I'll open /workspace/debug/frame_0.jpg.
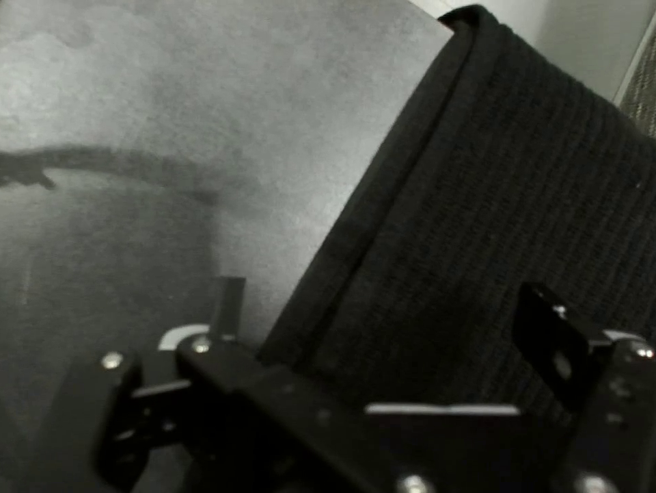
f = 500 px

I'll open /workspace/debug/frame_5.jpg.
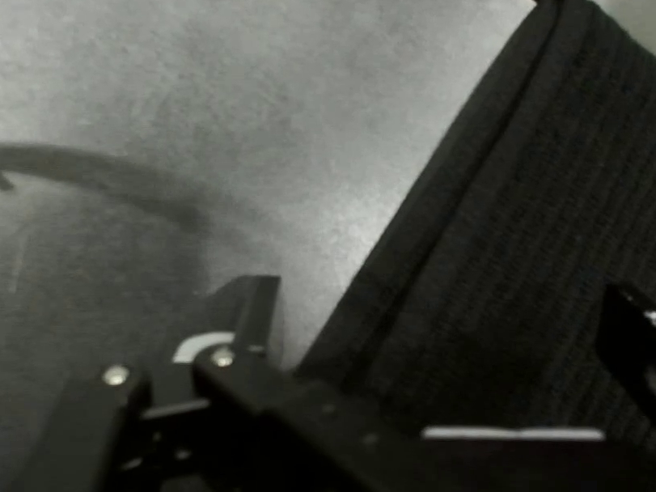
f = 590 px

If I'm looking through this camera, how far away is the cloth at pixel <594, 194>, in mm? 181 mm.
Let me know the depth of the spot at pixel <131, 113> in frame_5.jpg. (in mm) 158 mm.
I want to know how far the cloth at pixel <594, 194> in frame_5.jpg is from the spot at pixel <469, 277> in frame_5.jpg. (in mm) 49 mm.
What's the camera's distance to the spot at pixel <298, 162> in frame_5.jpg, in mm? 167 mm.
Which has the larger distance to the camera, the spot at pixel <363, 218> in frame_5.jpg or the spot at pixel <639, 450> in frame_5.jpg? The spot at pixel <363, 218> in frame_5.jpg.
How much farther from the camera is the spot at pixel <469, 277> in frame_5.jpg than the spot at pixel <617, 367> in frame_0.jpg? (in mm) 60 mm.
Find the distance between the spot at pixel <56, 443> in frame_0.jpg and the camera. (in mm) 80 mm.
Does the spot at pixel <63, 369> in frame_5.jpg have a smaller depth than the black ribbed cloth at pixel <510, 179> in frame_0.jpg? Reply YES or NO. YES.
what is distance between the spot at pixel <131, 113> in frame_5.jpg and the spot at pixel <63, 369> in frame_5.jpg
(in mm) 68 mm.
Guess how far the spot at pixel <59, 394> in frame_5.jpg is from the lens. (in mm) 150 mm.
